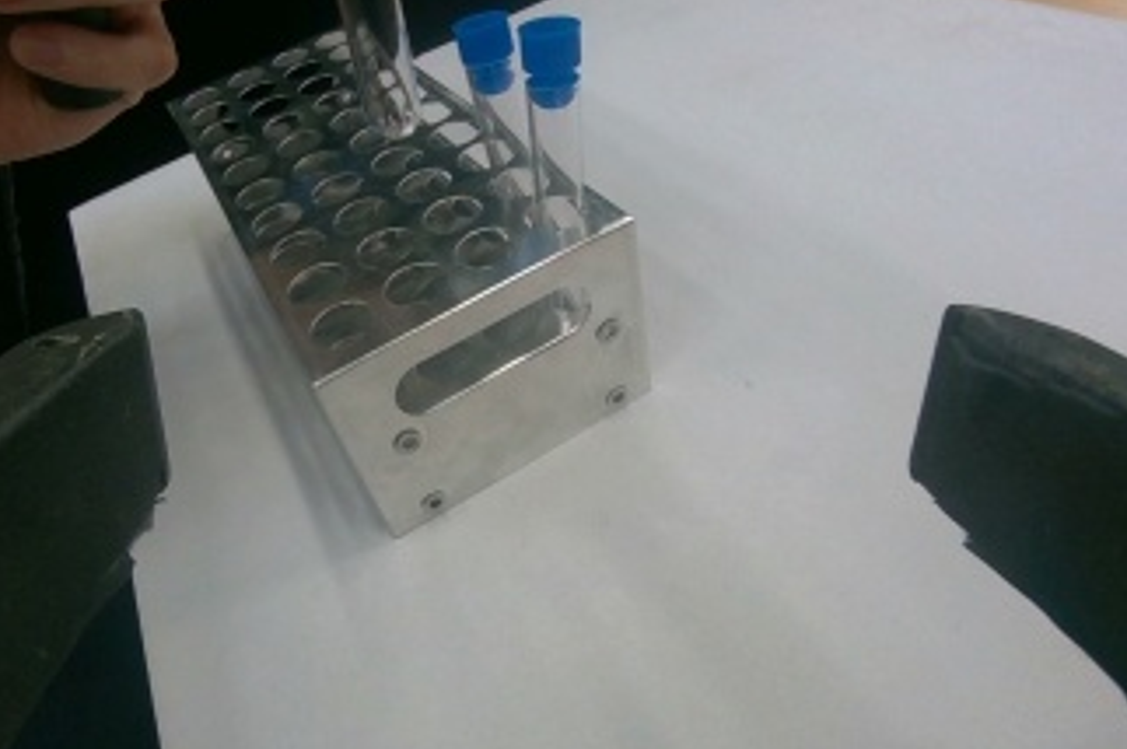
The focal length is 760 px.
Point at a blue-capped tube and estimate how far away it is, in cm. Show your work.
Pixel: (547, 33)
Edge pixels: (549, 18), (554, 232)
Size in pixels = sqrt((554 - 549)^2 + (232 - 18)^2) = 214 px
Real size ≈ 5.8 cm
Distance from the camera = focal length * real size / size in pixels = 760 * 5.8 / 214 = 20.6 cm
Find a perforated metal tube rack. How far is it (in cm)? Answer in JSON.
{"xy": [463, 330], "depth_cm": 20.9}
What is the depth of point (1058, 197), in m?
0.29
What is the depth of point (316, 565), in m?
0.24
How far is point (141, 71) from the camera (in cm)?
24.1
